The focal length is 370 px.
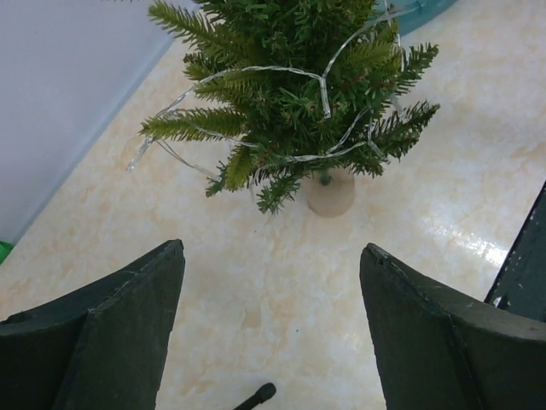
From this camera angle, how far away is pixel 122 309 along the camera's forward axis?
0.298 feet

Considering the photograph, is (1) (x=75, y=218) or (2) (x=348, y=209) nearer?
(2) (x=348, y=209)

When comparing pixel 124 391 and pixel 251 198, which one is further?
pixel 251 198

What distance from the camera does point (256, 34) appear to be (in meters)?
0.235

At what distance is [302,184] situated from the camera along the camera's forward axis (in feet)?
1.898

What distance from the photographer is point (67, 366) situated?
2.64 inches

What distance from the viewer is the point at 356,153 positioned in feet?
0.997

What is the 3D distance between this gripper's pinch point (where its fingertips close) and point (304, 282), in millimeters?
390

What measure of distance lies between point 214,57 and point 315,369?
402mm

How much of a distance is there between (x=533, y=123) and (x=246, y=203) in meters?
0.434

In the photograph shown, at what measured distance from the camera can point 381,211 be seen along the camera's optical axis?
1.757 feet

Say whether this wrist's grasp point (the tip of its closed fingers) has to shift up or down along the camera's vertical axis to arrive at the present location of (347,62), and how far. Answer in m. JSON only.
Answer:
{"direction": "up", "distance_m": 0.113}

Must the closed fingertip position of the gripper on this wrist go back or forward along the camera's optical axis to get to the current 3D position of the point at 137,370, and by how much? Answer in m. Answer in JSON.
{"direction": "back", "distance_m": 0.048}

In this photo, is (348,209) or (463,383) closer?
(463,383)

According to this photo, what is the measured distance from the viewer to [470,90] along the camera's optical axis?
0.567 metres

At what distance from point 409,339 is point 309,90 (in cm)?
18.7

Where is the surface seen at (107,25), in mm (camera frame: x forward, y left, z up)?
(671, 307, 332)

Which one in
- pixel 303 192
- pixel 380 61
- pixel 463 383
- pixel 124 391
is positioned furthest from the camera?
pixel 303 192

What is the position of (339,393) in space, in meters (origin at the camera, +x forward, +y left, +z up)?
(0.466, -0.085, -0.239)

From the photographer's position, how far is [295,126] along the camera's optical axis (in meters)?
0.257

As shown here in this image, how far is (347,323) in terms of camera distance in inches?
19.41

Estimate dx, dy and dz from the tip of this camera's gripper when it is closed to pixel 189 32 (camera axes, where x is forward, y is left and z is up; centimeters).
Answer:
(8.7, 5.2, 13.0)

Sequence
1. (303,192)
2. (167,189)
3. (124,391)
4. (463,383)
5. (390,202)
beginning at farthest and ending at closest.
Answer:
1. (167,189)
2. (303,192)
3. (390,202)
4. (124,391)
5. (463,383)

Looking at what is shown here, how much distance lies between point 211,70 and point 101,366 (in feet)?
0.791

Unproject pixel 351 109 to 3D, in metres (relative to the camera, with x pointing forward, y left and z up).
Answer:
(0.260, -0.055, 0.067)

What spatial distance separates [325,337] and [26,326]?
0.469 m

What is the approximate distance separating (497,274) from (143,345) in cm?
49.1
